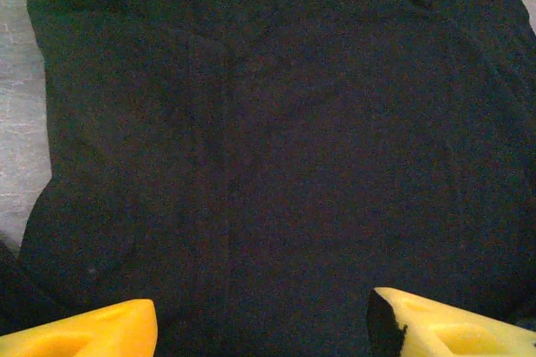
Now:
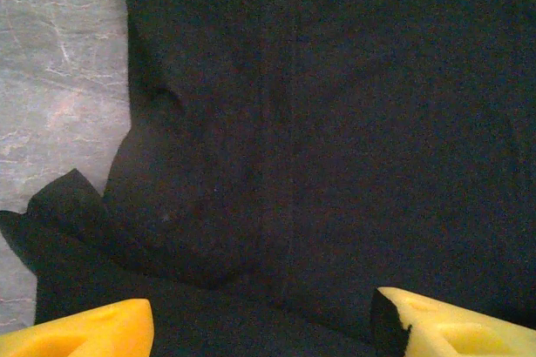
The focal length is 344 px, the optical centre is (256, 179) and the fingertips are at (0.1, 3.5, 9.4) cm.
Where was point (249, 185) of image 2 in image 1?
[181, 230]
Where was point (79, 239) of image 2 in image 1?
out of view
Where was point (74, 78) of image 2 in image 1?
out of view
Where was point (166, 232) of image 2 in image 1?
[90, 287]
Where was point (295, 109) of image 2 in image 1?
[229, 148]
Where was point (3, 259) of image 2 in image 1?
out of view
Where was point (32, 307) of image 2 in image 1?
out of view
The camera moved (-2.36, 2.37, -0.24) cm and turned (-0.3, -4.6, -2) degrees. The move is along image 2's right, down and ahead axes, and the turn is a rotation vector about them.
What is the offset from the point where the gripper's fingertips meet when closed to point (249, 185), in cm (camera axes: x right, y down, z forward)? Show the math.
Same point in image 1: (181, 230)
Lens distortion: small
Corrected for the turn = (181, 230) rotated by (0.3, 4.6, 2) degrees = (208, 225)
Parallax in x = 208 - 249 = -41 px
Pixels from centre = 208 - 256 = -48 px
Depth = (focal length * move right - pixels from centre * move ahead) / parallax = (344 * (-2.36) - (-48) * (-0.24)) / (-41) = (-811.84 - 11.52) / (-41) = -823.36 / (-41) = 20.1 cm
Right of the camera = (x - centre x) * depth / focal length = (249 - 256) * 20.1 / 344 = -0.4 cm
Down from the camera = (y - centre y) * depth / focal length = (185 - 179) * 20.1 / 344 = 0.4 cm
Offset = (right, down, depth) - fingertips = (-0.4, 0.4, 20.1) - (0.1, 3.5, 9.4) = (-0.5, -3.1, 10.7) cm
Between the fingers? no
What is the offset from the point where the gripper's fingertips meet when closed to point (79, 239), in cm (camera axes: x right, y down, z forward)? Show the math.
Same point in image 1: out of view, so can't triangulate
Estimated depth ≈ 16.5 cm
Right of the camera = (x - centre x) * depth / focal length = (79 - 256) * 16.5 / 344 = -8.5 cm
Down from the camera = (y - centre y) * depth / focal length = (239 - 179) * 16.5 / 344 = 2.9 cm
Offset = (right, down, depth) - fingertips = (-8.5, 2.9, 16.5) - (0.1, 3.5, 9.4) = (-8.6, -0.6, 7.1) cm
Between the fingers? no
